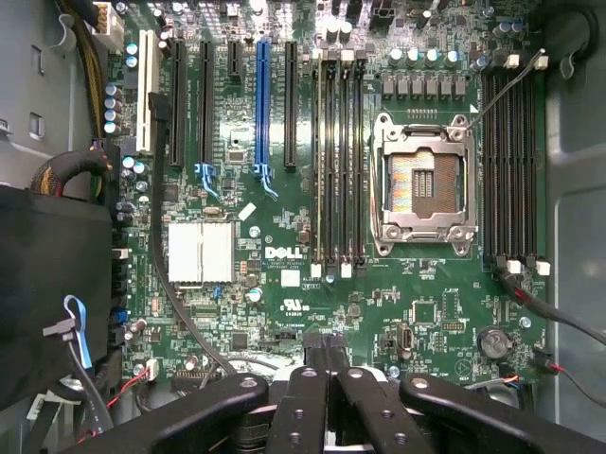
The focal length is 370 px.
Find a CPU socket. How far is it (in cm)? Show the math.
Position in the image: (421, 163)
Endpoints: (424, 125), (424, 241)
Apparent size = 241 - 125 = 116 px
Real size: about 8.3 cm
Depth = focal length * real size / apparent size = 370 * 8.3 / 116 = 26.5 cm
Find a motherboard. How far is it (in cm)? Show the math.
Position in the image: (346, 203)
Endpoints: (120, 192), (544, 192)
Apparent size = 544 - 120 = 424 px
Real size: about 30.8 cm
Depth = focal length * real size / apparent size = 370 * 30.8 / 424 = 26.9 cm
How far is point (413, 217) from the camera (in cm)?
26.4
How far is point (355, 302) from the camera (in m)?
0.267
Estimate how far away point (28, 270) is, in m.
0.170
